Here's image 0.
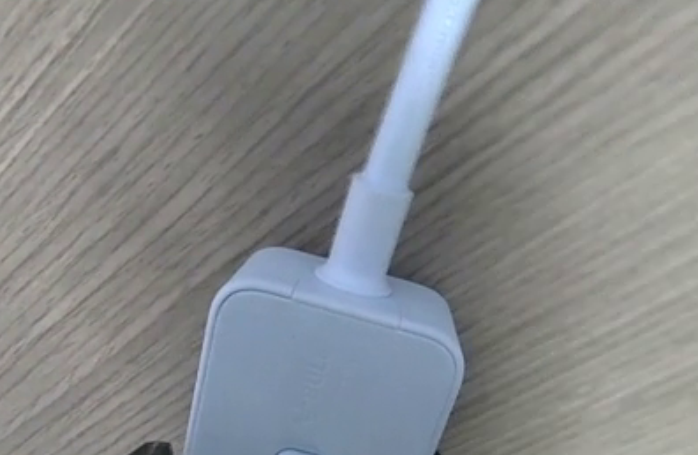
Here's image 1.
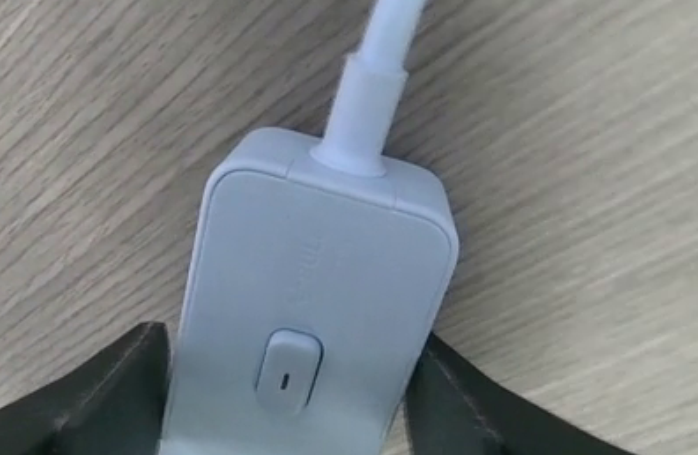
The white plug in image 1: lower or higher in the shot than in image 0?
higher
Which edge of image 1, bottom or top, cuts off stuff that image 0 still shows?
top
